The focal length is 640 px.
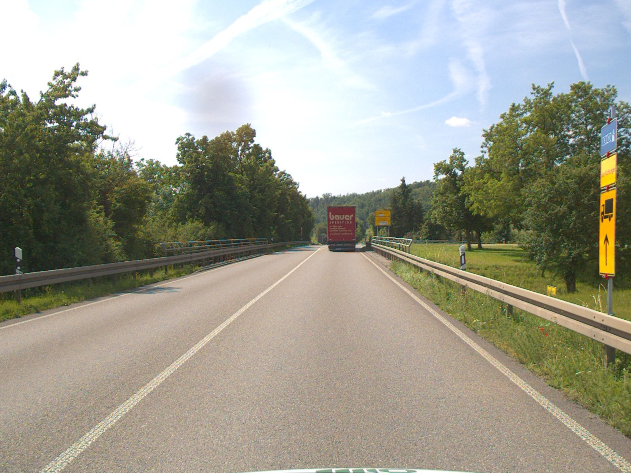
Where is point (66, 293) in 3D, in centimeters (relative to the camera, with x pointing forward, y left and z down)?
(1652, 638, 138)

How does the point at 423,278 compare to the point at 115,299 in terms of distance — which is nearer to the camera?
the point at 115,299

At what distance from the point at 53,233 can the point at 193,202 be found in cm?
3749

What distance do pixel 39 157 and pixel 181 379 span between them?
14762mm

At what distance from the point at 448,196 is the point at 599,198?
43000mm

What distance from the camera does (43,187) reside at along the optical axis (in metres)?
21.0

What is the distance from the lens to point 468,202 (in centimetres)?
7497

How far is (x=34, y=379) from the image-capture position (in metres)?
6.89

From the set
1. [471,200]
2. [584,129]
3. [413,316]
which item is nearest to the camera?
[413,316]

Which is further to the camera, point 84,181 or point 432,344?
point 84,181

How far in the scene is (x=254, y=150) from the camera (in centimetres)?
6757

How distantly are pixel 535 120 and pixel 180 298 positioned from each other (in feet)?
164

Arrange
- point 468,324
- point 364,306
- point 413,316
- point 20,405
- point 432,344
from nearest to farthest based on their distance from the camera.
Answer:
point 20,405 → point 432,344 → point 468,324 → point 413,316 → point 364,306

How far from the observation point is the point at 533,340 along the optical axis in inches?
323

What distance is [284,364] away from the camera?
7.60 m

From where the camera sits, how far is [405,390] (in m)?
6.35

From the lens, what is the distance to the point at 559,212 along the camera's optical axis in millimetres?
32997

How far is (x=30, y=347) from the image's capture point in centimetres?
903

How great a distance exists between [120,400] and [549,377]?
4.52m

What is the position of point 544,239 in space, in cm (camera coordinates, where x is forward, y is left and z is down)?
(3485, -1265, 16)

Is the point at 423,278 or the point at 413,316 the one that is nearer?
the point at 413,316

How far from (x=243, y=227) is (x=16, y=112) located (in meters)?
42.9

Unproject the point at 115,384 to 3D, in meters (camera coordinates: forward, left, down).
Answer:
(6.61, 2.05, 1.45)
